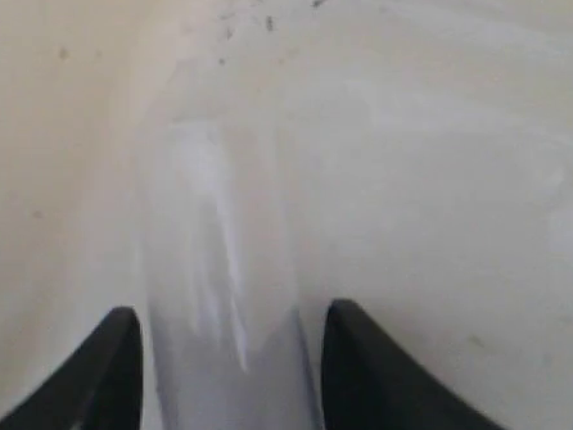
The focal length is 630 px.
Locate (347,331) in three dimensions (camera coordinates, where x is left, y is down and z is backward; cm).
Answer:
(-1.0, 1.9, -10.7)

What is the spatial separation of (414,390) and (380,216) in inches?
1.21

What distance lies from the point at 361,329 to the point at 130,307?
0.132 feet

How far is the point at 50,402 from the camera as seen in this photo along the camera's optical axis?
81mm

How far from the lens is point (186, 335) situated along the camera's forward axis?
115 millimetres

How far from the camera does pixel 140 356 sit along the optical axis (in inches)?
4.27

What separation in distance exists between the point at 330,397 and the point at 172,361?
0.029m

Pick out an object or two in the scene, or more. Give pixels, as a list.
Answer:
- clear tube [211,235]

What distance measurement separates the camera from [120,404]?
0.094m

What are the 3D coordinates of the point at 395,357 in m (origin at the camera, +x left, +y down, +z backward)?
(-0.016, 0.021, -0.098)

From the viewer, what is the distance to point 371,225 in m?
0.110

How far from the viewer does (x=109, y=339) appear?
9.9 centimetres

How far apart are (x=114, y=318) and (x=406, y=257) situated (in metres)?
0.051

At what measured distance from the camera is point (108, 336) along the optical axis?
0.327 ft

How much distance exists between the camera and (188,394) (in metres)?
0.116
